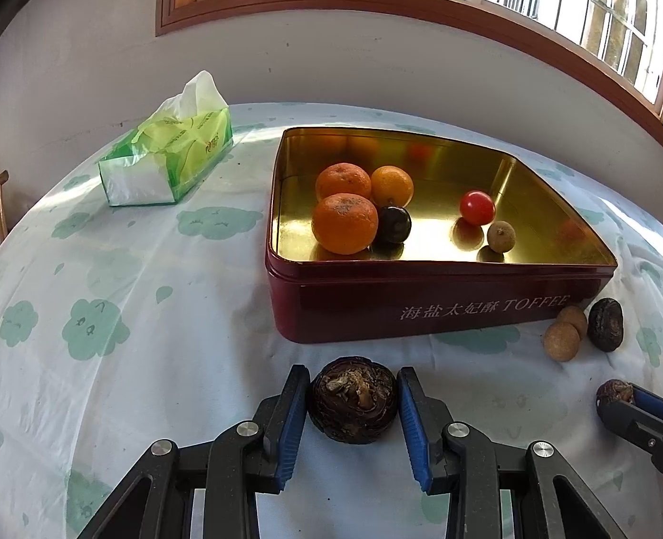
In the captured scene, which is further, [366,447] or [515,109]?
[515,109]

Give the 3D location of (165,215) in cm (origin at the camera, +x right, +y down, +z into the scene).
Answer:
(-14.1, -4.9, 21.7)

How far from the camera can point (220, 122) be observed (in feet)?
0.902

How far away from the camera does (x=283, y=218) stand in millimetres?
214

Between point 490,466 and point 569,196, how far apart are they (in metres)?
0.470

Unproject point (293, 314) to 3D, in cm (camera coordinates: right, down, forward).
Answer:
(-1.7, 1.9, 12.6)

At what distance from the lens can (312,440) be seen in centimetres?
10.6

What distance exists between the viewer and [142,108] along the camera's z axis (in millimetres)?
627

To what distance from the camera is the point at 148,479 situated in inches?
1.99

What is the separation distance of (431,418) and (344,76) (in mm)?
669

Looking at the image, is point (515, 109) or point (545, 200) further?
point (515, 109)

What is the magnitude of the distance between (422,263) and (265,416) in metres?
0.081

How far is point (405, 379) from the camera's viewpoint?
0.344ft

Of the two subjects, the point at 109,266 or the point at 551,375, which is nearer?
the point at 551,375

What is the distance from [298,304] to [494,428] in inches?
4.32

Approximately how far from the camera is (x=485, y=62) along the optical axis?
1.487ft

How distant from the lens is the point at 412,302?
126 mm

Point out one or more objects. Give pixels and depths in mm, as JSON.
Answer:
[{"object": "tablecloth", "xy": [127, 280], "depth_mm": 163}]
